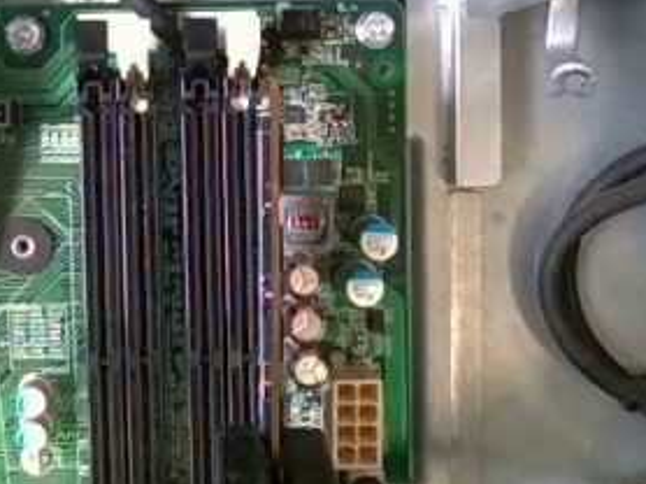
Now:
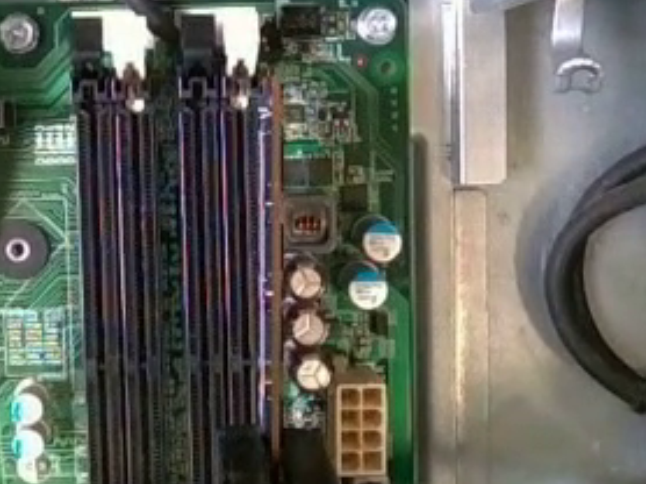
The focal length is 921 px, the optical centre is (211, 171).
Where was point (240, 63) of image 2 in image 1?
[241, 65]
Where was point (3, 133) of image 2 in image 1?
[9, 132]
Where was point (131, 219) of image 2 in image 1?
[133, 217]
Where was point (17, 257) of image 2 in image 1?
[22, 253]
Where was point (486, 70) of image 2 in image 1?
[482, 74]
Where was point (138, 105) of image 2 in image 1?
[141, 106]
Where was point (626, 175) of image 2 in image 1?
[619, 177]
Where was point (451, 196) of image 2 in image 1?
[447, 197]
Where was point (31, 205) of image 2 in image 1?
[36, 203]
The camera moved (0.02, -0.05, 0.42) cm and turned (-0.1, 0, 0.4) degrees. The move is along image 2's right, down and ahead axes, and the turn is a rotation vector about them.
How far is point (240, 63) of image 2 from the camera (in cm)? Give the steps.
In image 1: (241, 65)
Lens distortion: small
Corrected for the turn = (241, 65) rotated by (0.1, 0, -0.4) degrees = (240, 63)
Parallax in x = 240 − 240 = 0 px, too small to triangulate
Depth by eye ≈ 17.2 cm
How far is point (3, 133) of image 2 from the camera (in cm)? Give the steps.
In image 1: (9, 132)
Lens distortion: small
Corrected for the turn = (9, 132) rotated by (0.1, 0, -0.4) degrees = (9, 132)
Parallax in x = 9 − 3 = 6 px, too small to triangulate
Depth by eye ≈ 18.4 cm
